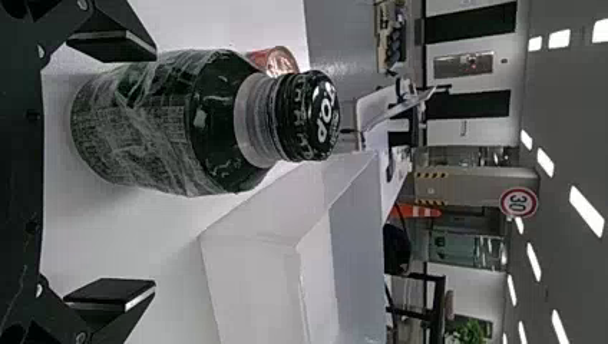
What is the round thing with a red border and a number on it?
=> A 30 speed-limit sign
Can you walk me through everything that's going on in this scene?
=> A dark bottle wrapped in clear plastic stands on a white surface, with a reddish item partly hidden behind it and an empty-looking white container next to it. The black jaws of a gripper reach in from the edge, and the whole view is turned on its side. Behind is a large indoor space with ceiling lights, doors, an orange cone and a round speed-limit sign.
Length of the straight line joining the dark bottle at pixel (165, 122) and the bin at pixel (251, 251)? Round it.
=> 12cm.
What's the range from the camera to the surface at (309, 95)? Round it.
=> 12cm.
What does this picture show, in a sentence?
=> It shows a sideways view from a gripper facing a plastic-wrapped dark bottle and a white container on a white surface, with a large indoor room behind them.
